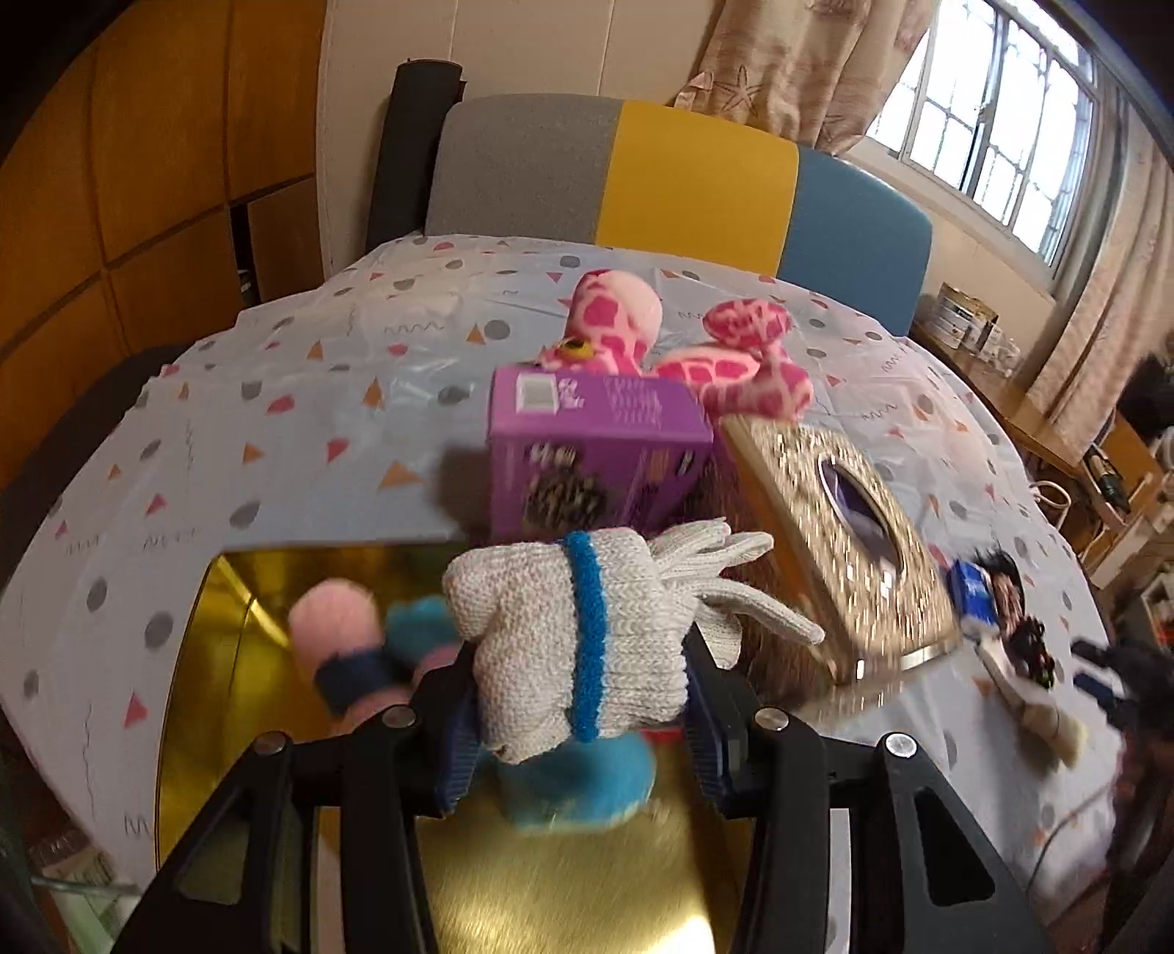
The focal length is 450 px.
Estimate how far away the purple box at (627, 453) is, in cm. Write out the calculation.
True size ≈ 11.5 cm
Endpoints: (491, 453), (709, 453)
Size in the image = 709 − 491 = 218 px
Distance from the camera = focal length × true size / size in the image = 450 × 11.5 / 218 = 23.7 cm
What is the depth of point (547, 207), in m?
0.75
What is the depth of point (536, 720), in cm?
9.2
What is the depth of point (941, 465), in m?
0.44
